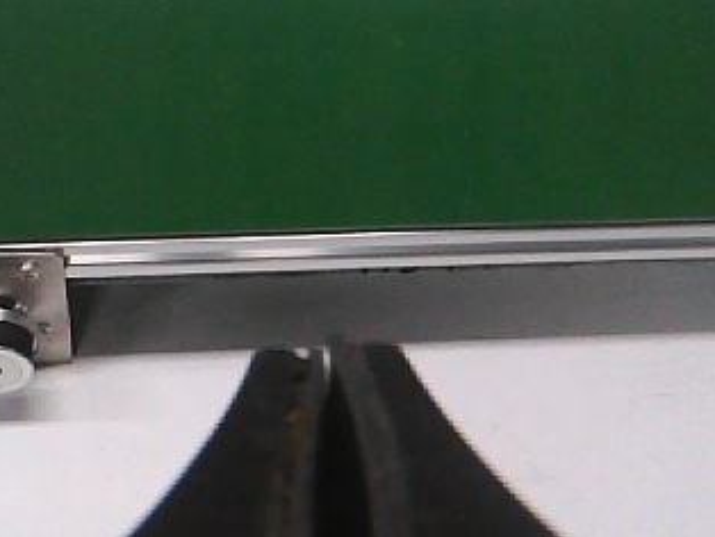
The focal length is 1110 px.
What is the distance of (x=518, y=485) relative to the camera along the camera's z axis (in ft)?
1.405

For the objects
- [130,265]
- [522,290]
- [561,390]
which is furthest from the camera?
[522,290]

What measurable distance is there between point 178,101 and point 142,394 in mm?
116

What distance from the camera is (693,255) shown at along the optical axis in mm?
433

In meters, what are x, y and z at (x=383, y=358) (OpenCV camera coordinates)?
(0.003, 0.009, 0.115)

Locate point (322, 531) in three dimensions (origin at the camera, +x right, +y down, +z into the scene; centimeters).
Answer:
(-0.3, 2.4, 10.6)

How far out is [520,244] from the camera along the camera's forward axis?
0.419 metres

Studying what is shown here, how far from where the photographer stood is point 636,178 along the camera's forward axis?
0.436 m

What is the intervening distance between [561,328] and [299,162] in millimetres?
136

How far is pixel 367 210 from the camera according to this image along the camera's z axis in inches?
16.28

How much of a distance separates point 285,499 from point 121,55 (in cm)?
39.4

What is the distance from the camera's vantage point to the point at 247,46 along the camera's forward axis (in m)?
0.465

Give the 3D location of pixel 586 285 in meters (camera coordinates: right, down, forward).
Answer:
(0.099, 0.007, 0.491)

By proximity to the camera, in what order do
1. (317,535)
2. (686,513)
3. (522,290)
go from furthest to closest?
(522,290)
(686,513)
(317,535)

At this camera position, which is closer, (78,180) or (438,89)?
(78,180)

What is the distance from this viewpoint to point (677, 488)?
0.434m

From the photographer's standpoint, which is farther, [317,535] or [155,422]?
[155,422]

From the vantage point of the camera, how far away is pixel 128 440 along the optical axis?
1.390ft

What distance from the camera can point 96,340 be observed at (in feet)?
1.473

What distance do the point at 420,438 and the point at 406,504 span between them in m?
0.013

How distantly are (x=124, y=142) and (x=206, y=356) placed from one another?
0.302 ft

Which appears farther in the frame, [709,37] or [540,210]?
[709,37]

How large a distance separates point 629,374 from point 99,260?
0.218m
